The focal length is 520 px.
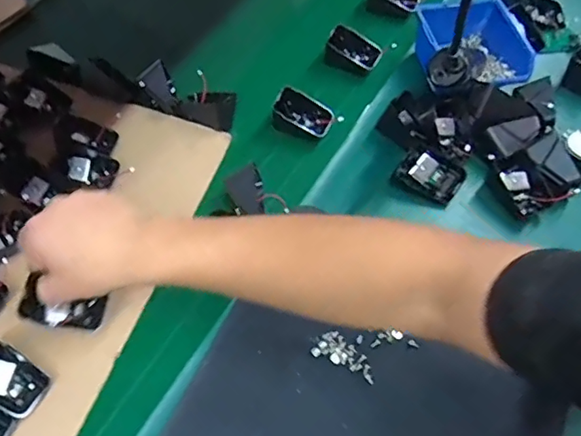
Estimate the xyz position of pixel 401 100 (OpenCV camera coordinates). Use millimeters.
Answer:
(127, -136, 622)

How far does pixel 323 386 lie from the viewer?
0.470 meters

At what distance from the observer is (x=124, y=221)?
0.386 meters

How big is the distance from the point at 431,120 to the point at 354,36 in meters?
0.179

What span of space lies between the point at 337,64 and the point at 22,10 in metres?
0.448

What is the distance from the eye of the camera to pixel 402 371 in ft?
1.544

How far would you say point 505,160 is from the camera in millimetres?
583

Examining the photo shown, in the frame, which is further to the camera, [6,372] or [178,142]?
[178,142]

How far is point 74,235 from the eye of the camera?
0.363 m

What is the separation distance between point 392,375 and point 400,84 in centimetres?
37.4

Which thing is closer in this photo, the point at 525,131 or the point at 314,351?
the point at 314,351

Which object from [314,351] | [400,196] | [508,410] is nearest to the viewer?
[508,410]

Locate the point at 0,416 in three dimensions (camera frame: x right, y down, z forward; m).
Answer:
(-0.251, 0.171, 0.434)

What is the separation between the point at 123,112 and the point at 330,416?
16.40 inches

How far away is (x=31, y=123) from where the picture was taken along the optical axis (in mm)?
592

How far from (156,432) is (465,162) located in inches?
16.35

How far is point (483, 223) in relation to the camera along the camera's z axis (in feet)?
1.916

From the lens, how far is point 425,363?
18.39 inches

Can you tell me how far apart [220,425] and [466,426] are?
0.670 ft

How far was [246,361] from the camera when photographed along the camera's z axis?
1.552ft

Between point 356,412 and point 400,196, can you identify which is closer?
point 356,412

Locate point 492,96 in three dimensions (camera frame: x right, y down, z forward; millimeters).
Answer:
(217, -131, 588)

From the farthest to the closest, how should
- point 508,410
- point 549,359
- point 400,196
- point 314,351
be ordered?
point 400,196 → point 314,351 → point 508,410 → point 549,359
